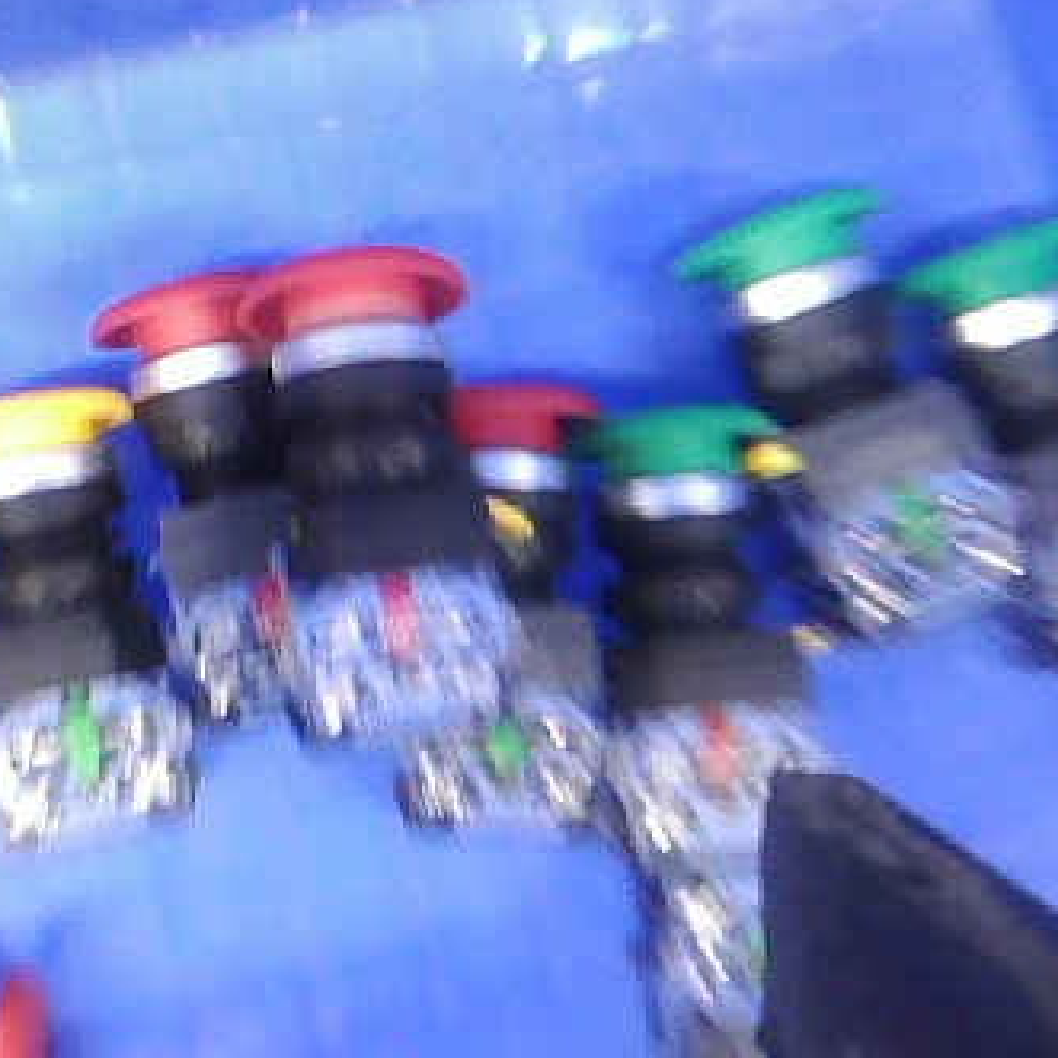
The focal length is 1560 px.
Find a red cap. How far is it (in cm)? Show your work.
Pixel: (340, 286)
Edge pixels: (242, 304), (460, 274)
Apparent size = √((460 − 242)² + (304 − 274)²) = 220 px
Physical size ≈ 3.6 cm
Distance from the camera = focal length × physical size ÷ apparent size = 1560 × 3.6 ÷ 220 = 25.5 cm
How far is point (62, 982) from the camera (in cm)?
27.9
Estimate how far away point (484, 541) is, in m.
0.243
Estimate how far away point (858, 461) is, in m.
0.273
